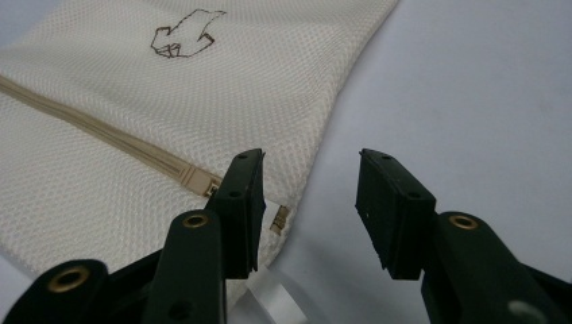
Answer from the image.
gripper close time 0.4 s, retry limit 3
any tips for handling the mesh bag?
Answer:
Pinch the fabric edge gently, avoid snagging the mesh.
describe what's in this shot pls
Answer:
A black two-finger gripper is open over the edge of a white mesh bag with a beige zipper, lying on a pale surface.
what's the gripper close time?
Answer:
The gripper close time is 0.4 s.
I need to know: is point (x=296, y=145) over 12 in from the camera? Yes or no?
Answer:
No.
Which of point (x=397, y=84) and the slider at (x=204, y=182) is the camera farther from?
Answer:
Point (x=397, y=84).
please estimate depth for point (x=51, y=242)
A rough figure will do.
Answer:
Roughly 6 in.
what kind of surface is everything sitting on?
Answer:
It's a plain, smooth, pale white-grey surface.
